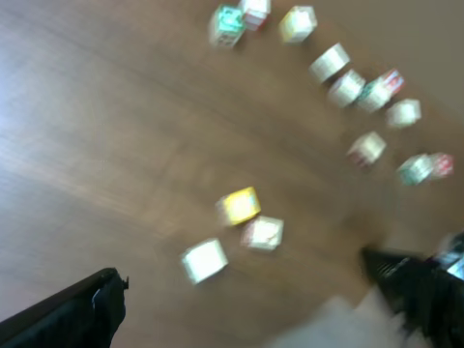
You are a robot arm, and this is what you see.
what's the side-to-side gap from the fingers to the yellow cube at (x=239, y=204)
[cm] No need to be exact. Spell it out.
left four centimetres
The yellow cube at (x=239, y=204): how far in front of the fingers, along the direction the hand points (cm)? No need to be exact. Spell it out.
twenty-two centimetres
